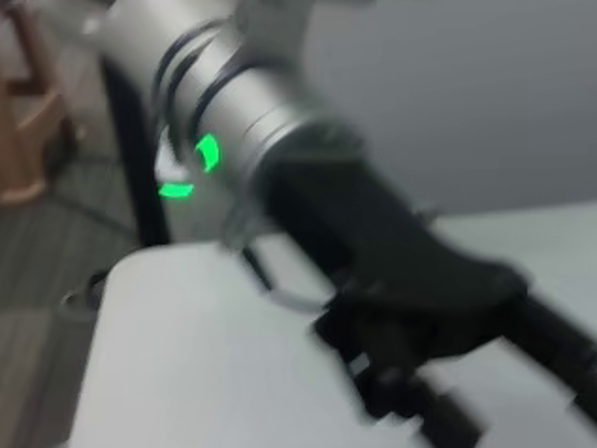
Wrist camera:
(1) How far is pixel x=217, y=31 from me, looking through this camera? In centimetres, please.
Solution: Estimated at 49.3 cm.
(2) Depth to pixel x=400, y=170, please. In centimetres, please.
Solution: Pixel x=400, y=170 sits about 87.1 cm away.
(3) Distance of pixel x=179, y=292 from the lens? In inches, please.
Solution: Pixel x=179, y=292 sits about 28.5 in away.
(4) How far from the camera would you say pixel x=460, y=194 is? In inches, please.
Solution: 34.8 in from the camera.
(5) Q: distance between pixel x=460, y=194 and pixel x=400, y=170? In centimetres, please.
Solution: 5.3 cm
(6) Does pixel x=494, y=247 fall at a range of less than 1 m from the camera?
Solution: yes
